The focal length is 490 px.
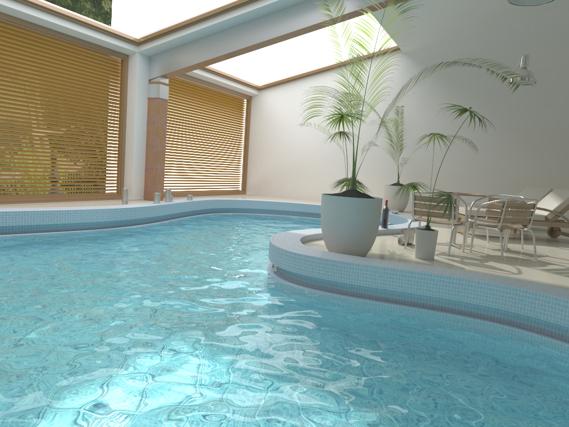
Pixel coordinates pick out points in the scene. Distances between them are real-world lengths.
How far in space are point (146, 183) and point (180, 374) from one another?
27.9ft

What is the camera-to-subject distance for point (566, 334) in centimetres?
372

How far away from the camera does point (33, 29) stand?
8.19m

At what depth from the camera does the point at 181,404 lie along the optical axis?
235cm

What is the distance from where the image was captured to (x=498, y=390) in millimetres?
2762

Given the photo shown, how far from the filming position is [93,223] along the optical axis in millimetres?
7692

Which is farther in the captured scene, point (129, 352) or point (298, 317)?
point (298, 317)

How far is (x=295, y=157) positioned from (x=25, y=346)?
12.0 m

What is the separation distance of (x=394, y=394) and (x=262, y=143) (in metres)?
12.8

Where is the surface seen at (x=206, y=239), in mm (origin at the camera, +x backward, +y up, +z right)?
(-7486, -393, -1186)

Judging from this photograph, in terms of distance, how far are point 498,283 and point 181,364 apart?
2643 millimetres

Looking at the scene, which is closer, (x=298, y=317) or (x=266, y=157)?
(x=298, y=317)

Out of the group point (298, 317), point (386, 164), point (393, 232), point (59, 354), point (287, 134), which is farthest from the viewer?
point (287, 134)

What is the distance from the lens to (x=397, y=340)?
3.48m

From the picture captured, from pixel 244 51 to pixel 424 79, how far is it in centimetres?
550

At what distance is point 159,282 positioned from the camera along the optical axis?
4657 mm

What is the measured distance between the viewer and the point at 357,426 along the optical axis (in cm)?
226

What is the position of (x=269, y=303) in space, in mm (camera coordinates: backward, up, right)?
(-4190, -768, -125)

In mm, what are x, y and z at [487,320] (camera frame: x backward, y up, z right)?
(-4100, -890, 1690)

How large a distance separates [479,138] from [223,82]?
22.2 ft

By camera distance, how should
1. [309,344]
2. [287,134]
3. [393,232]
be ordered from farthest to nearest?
[287,134], [393,232], [309,344]

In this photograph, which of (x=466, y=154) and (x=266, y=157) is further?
(x=266, y=157)

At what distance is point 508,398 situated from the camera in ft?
8.74
